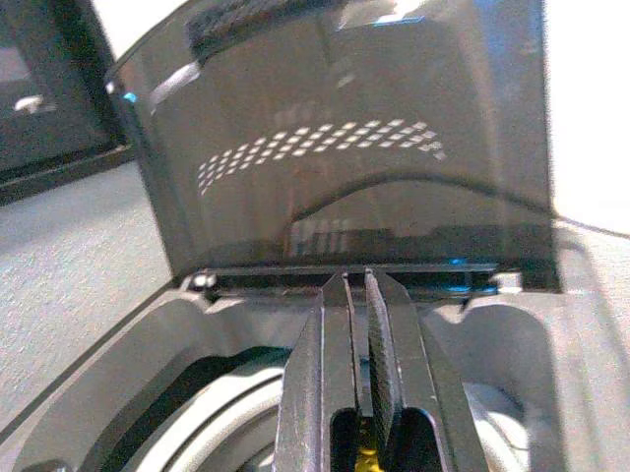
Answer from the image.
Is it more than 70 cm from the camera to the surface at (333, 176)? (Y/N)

N

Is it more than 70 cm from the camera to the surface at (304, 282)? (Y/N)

N

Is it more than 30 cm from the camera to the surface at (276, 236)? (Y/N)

Y

